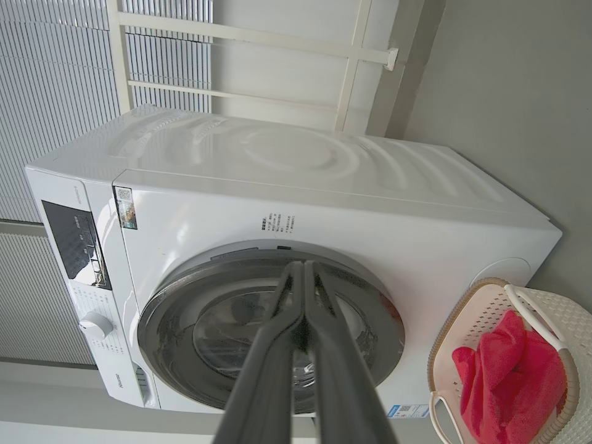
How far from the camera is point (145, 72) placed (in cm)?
129.2

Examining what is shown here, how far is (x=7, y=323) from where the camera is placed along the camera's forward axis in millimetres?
1963

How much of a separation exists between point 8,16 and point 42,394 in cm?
217.8

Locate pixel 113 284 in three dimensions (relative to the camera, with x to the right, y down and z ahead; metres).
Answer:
(-0.310, 0.106, 0.500)

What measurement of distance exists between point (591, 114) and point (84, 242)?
0.832 metres

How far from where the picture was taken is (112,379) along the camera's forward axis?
2.161 ft

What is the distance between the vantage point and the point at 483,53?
803 millimetres

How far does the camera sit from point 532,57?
0.634 m

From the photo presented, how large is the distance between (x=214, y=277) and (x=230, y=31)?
1008 mm

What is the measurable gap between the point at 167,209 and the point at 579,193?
0.653 metres

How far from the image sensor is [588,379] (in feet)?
1.062

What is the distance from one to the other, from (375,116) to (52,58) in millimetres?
1366

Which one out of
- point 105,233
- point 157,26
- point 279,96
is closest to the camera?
point 105,233

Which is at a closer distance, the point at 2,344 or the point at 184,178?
the point at 184,178

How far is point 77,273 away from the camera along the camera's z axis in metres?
0.493

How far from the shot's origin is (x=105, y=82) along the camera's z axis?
1.326 metres

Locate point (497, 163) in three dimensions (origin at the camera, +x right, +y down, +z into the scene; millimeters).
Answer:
(452, -132, 690)

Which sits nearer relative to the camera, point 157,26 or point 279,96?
point 157,26

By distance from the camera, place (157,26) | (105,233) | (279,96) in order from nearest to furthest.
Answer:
(105,233) < (157,26) < (279,96)

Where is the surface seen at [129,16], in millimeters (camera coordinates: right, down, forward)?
(-590, -728, 1105)

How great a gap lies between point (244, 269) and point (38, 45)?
1.486 meters

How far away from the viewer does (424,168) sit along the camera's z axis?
2.220 ft

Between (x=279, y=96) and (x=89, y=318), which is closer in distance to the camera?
(x=89, y=318)
